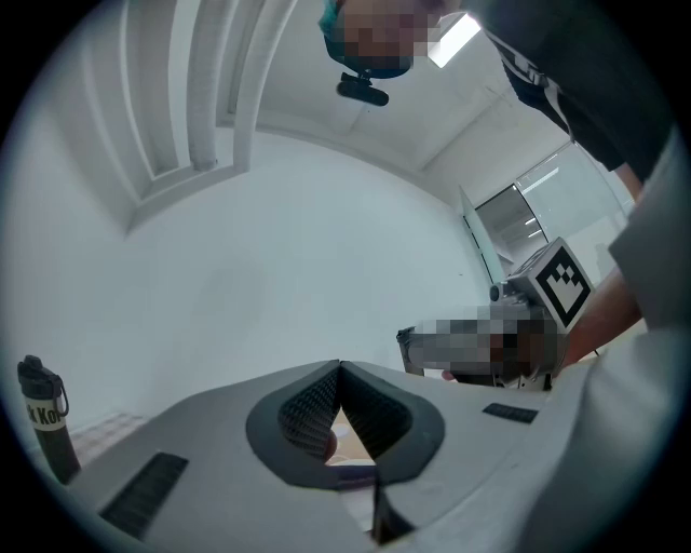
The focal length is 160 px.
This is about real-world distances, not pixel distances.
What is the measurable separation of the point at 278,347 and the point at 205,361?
25.9cm

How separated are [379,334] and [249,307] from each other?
1.891 ft

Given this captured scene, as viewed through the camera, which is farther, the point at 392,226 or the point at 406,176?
the point at 406,176

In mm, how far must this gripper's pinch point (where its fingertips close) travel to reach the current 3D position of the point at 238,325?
558

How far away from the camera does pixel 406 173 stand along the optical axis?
202.8cm

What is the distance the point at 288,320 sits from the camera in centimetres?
58.7

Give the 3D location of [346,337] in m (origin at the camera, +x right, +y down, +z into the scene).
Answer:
(0.004, 0.262, 0.667)

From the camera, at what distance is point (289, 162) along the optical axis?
872 millimetres

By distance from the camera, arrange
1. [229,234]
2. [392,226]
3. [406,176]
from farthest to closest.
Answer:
1. [406,176]
2. [392,226]
3. [229,234]

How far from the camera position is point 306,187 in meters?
0.855

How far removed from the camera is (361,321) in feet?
2.381

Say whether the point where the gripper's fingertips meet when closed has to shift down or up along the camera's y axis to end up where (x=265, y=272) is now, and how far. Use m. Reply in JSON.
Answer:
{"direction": "up", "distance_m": 0.066}

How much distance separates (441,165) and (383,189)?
194.3 centimetres

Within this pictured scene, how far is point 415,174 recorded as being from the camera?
2205 mm

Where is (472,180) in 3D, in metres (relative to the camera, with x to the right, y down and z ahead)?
(1.964, -1.470, 1.922)

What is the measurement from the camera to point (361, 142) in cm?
171.1

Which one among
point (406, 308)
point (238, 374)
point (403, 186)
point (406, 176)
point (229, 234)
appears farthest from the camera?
point (406, 176)

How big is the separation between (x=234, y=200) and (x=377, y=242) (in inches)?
31.18

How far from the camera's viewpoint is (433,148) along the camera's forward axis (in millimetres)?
2018

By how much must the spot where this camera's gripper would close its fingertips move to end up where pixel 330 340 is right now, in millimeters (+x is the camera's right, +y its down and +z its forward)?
(-65, 210, 523)

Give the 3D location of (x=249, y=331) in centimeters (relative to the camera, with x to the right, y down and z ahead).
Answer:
(-33.5, 19.5, 51.2)

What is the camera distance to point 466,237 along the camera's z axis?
1.866 metres

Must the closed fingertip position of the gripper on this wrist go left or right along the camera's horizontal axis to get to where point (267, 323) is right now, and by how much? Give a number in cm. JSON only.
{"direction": "left", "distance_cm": 29.1}

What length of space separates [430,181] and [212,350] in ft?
10.967

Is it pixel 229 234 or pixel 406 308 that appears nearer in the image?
pixel 229 234

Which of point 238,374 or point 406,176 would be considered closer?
point 238,374

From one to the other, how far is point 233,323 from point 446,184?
3.184 m
